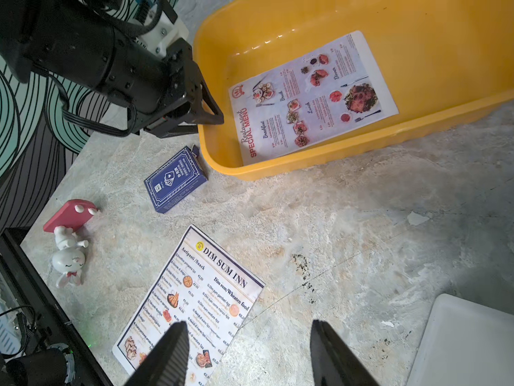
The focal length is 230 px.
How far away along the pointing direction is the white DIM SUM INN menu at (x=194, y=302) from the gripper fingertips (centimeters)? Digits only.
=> 16.4
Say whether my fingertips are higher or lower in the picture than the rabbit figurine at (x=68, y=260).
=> Lower
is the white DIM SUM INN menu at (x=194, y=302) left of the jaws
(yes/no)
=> Yes
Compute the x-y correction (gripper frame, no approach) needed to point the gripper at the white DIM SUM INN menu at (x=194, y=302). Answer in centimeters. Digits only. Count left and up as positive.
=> (+7.1, -16.8)
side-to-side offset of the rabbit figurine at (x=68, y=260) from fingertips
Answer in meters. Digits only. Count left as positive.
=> +0.286
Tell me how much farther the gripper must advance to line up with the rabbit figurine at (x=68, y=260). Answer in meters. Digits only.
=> 0.228
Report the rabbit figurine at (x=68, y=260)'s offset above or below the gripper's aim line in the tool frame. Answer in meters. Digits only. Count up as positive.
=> -0.153
